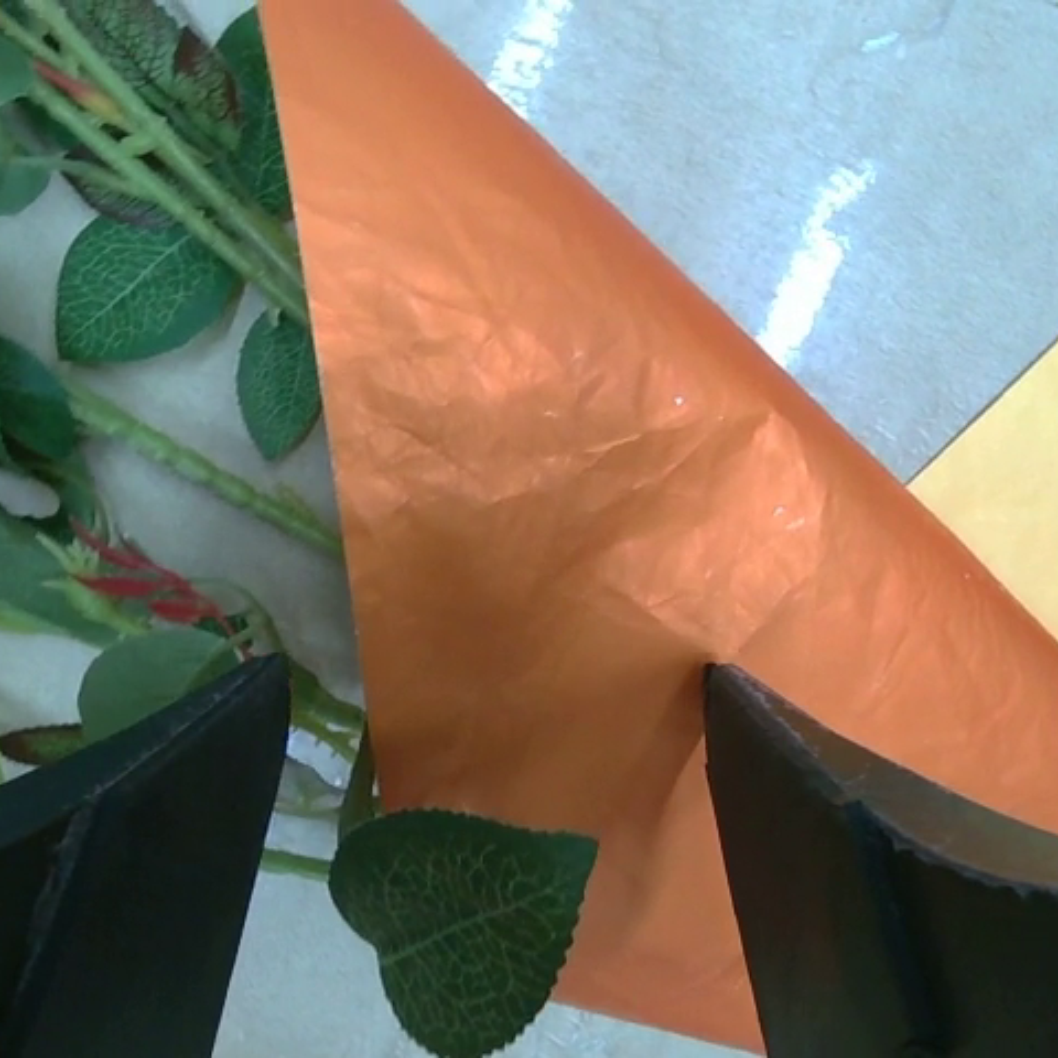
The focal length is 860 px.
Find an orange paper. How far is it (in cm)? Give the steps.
Pixel: (598, 501)
Opposite edges: (387, 799), (796, 386)
Apparent span = √((796 − 387)² + (799 − 386)²) = 581 px
True span ≈ 9.8 cm
Depth = focal length × true span / apparent span = 860 × 9.8 / 581 = 14.5 cm
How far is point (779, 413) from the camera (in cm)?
14.4
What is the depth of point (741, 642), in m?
0.148
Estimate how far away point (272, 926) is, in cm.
20.6
